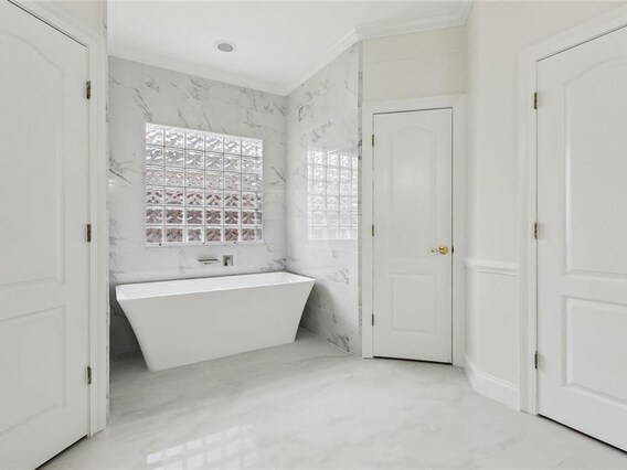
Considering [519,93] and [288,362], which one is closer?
[519,93]

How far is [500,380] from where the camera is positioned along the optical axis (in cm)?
224

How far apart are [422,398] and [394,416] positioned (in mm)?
312

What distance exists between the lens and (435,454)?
5.61 ft

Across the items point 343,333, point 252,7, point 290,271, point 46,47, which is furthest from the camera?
point 290,271

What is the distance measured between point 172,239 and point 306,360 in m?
1.79

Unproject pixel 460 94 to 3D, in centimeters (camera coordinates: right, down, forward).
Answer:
(114, -109, 272)

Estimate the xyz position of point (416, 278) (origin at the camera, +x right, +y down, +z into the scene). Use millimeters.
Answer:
(847, 359, 2888)

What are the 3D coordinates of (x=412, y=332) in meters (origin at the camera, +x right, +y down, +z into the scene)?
(0.82, 0.81, 2.91)

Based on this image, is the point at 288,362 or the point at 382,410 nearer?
the point at 382,410

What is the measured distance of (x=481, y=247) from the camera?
7.76 ft

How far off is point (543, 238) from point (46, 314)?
8.67ft

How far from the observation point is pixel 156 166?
3.44 m

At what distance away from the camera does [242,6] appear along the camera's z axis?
2.60m

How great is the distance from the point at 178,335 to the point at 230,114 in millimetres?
2379

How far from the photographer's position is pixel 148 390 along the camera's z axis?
7.88 ft

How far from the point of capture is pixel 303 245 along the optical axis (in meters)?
3.87

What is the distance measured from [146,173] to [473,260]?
2995 millimetres

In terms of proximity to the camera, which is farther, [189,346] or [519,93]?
[189,346]

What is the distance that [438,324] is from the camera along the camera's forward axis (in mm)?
2844

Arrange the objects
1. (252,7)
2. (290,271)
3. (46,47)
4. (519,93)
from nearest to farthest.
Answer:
(46,47)
(519,93)
(252,7)
(290,271)

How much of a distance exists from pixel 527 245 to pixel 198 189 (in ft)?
9.82

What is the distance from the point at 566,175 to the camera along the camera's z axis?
1.94m
